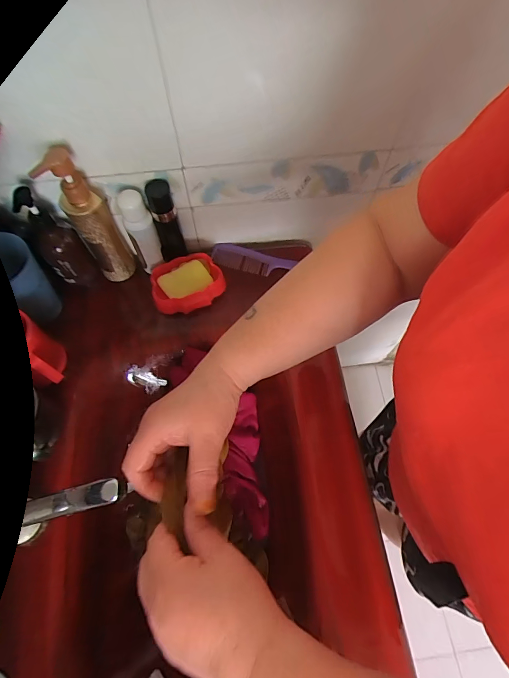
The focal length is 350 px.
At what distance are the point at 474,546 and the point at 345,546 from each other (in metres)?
0.500

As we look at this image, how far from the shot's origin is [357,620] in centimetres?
55.0

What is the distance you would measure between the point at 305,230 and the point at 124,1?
0.378 metres

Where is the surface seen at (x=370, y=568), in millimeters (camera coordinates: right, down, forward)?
(202, 399, 606)

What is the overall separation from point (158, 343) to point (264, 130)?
1.153ft

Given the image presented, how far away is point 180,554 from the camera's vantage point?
0.838 ft

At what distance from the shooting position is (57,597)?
41.8 cm

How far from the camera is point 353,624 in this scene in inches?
21.47

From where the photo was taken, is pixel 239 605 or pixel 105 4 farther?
pixel 105 4

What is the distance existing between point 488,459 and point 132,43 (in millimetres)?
571

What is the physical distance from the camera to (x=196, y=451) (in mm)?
286

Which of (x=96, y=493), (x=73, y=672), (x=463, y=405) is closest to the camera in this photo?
(x=463, y=405)

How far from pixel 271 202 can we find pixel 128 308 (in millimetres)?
313

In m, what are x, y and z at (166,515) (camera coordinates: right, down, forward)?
(-0.072, 0.145, 0.286)

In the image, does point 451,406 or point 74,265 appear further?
point 74,265

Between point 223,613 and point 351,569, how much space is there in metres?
0.486

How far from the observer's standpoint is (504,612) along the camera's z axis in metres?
0.180

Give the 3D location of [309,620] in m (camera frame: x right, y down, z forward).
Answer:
(0.086, 0.442, 0.547)

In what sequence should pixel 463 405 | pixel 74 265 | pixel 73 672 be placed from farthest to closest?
pixel 74 265 → pixel 73 672 → pixel 463 405

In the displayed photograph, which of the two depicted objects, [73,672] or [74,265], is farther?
[74,265]

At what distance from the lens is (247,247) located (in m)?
0.640

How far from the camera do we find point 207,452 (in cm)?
28.8

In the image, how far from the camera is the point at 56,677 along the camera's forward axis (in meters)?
0.389
